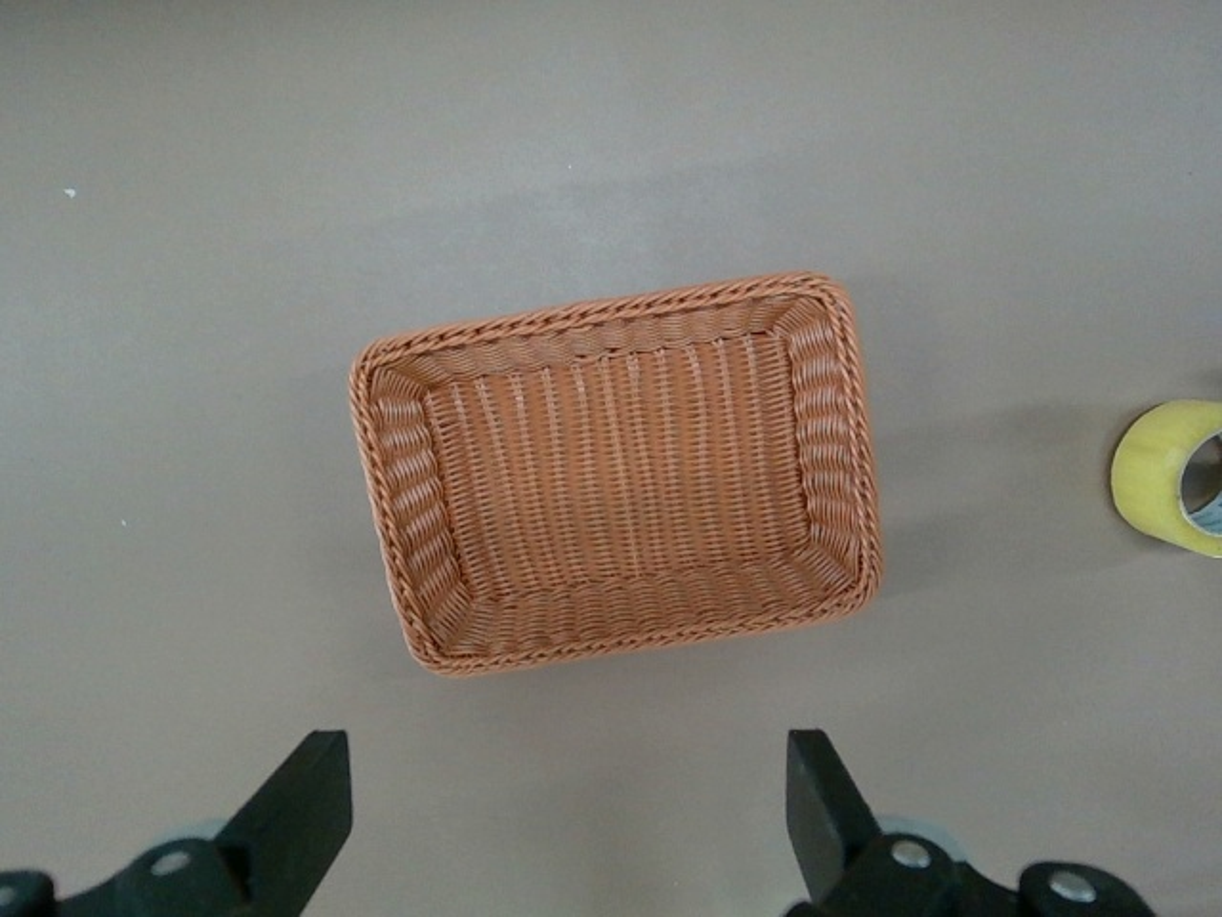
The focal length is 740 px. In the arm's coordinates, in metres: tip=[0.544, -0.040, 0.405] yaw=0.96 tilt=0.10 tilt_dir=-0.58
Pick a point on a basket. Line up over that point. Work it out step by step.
Basket: at (611, 316)
Where the gripper would land: (601, 448)
Offset right in the image ~ 0.011 m
Offset up in the image ~ 0.097 m
Image right, in the arm's axes = (cos(yaw), sin(yaw)) = (cos(0.96), sin(0.96)) = (0.574, 0.819)
Image up, in the arm's axes = (-sin(yaw), cos(yaw)) = (-0.819, 0.574)
Move = offset right * image right + offset up * image up = 0.011 * (0.574, 0.819) + 0.097 * (-0.819, 0.574) = (-0.073, 0.065) m
Goal = tip + move = (0.544, -0.040) + (-0.073, 0.065) = (0.471, 0.025) m
Distance to move = sqrt((-0.073)**2 + 0.065**2) = 0.098 m
Lined up already (within 0.02 m)? 0.098 >= 0.02, so no
